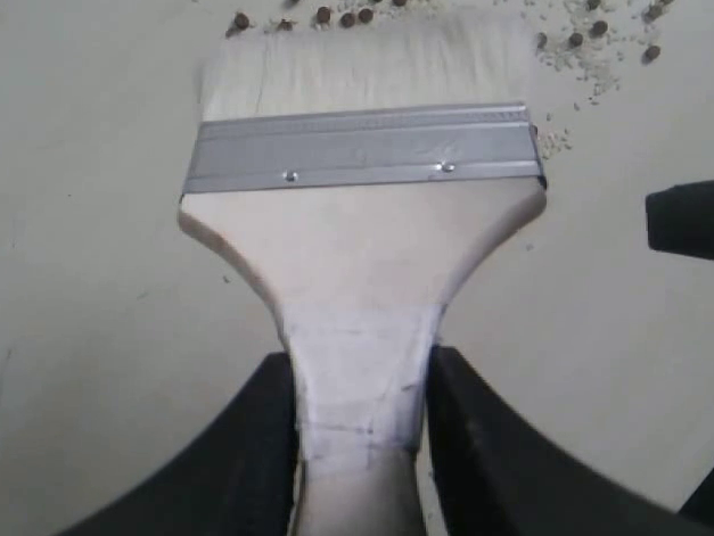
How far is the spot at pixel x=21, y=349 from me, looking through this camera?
30.1 centimetres.
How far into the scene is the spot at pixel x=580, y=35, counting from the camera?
32.0 centimetres.
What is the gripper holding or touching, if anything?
The handle of a brush
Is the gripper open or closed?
Closed around something
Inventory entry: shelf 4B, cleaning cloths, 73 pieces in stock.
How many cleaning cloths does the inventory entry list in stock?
The entry lists 73 pieces in stock.
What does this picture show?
A wide, flat brush with pale bristles and a metal band is held over a light grey surface scattered with small dark pellets and white grains.
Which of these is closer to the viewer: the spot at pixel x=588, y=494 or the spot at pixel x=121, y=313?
The spot at pixel x=588, y=494.
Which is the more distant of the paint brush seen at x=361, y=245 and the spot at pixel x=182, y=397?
The spot at pixel x=182, y=397.
